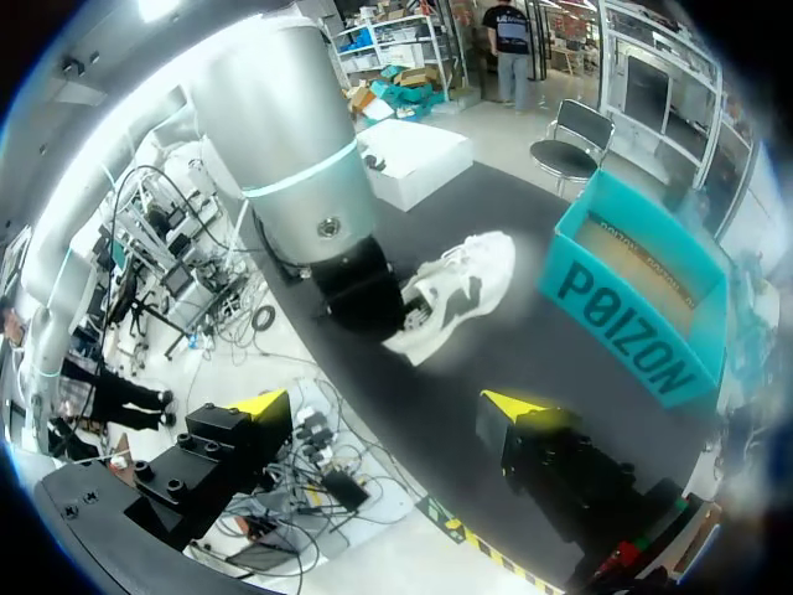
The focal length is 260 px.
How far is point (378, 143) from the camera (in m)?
0.78
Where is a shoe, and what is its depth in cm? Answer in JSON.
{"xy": [459, 291], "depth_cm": 37.8}
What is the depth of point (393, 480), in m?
0.89
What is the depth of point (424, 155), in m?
0.72
